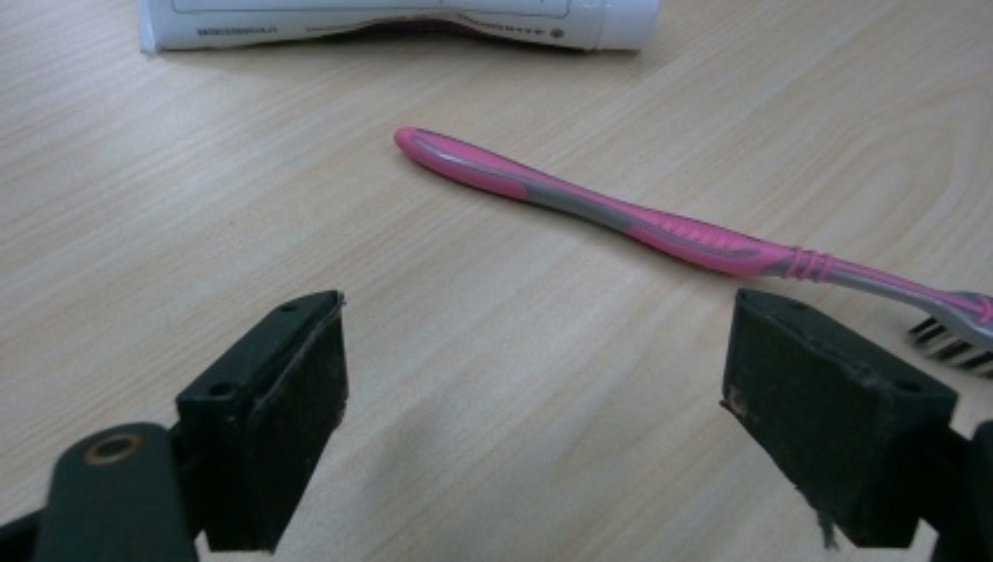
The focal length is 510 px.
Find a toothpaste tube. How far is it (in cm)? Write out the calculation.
Location: (183, 24)
Endpoints: (141, 26), (654, 26)
Size in the image = 654 − 141 = 513 px
Actual size ≈ 19.7 cm
Depth = focal length × actual size ÷ size in the image = 510 × 19.7 ÷ 513 = 19.6 cm
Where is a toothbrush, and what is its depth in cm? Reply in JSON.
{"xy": [954, 336], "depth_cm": 12.9}
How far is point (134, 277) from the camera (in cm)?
14.8
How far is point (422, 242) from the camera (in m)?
0.151
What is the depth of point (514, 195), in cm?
15.5
